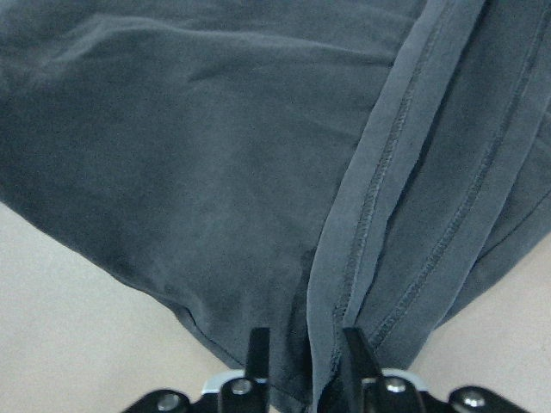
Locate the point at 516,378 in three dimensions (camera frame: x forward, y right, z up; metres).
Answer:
(0.214, 0.130, -0.094)

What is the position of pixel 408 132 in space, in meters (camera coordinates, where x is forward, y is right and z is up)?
(0.228, 0.076, 0.041)

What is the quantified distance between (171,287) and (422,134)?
17.0 cm

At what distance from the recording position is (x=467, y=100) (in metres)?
0.243

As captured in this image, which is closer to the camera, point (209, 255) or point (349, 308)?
point (349, 308)

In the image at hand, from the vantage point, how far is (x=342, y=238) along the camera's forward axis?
0.699 ft

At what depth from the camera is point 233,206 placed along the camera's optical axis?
0.788ft

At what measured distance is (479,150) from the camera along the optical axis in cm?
23.0

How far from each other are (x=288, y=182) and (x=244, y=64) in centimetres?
9.0

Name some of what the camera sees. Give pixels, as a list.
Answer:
- hem band (361, 224)

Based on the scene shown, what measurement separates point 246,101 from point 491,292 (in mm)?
190

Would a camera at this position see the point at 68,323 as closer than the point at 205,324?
No

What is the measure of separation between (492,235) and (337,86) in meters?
0.130

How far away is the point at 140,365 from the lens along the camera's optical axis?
0.842 feet

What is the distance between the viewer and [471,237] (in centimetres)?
21.5

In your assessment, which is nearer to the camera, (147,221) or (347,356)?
(347,356)

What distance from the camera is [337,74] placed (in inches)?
10.34

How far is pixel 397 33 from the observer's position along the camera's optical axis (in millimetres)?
268
